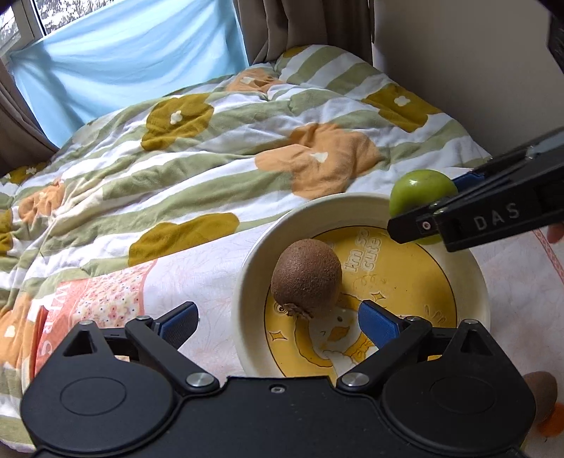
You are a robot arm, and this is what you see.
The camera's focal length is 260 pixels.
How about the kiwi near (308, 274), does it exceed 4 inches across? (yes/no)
no
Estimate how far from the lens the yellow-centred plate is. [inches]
7.9 inches
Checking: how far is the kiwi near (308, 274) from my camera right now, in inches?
7.0 inches
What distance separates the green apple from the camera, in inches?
6.0 inches
